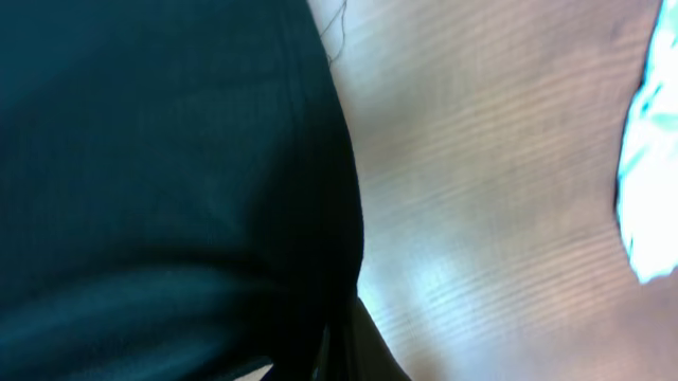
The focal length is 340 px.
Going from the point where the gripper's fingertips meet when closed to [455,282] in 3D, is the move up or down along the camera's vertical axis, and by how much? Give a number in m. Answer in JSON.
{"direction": "down", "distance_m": 0.058}

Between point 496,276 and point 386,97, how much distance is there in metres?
0.207

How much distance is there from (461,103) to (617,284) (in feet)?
0.799

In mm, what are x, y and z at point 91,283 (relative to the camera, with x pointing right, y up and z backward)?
(-200, -77, -278)

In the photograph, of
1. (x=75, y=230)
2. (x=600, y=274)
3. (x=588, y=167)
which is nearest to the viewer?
(x=75, y=230)

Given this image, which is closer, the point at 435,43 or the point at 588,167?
the point at 435,43

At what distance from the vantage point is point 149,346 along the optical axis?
285 millimetres

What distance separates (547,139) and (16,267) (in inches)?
17.94

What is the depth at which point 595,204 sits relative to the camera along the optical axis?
1.041 ft

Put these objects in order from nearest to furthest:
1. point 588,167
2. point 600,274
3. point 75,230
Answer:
point 75,230
point 588,167
point 600,274

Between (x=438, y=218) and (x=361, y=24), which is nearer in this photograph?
(x=361, y=24)

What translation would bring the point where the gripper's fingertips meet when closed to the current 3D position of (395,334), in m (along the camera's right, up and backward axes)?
(0.063, -0.119, -0.266)

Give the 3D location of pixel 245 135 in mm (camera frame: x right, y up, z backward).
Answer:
(-76, 44, -286)

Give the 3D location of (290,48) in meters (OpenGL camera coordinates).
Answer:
(-0.038, 0.118, -0.287)

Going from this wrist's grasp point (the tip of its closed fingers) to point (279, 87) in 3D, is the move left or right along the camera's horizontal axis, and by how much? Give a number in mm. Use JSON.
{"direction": "left", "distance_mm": 48}

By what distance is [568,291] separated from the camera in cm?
34.2

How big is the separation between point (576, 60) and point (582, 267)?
19.5 centimetres

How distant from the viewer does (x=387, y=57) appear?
0.949ft

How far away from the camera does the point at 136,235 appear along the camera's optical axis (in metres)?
0.282

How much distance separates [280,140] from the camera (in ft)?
0.959

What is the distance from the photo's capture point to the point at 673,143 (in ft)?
0.983

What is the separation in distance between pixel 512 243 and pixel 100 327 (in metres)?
0.374

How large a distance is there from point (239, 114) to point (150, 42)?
0.086 metres

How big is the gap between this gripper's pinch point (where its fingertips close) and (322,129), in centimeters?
22.5

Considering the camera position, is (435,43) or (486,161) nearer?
(435,43)

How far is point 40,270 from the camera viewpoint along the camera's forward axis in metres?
0.273

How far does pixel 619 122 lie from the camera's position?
297 millimetres
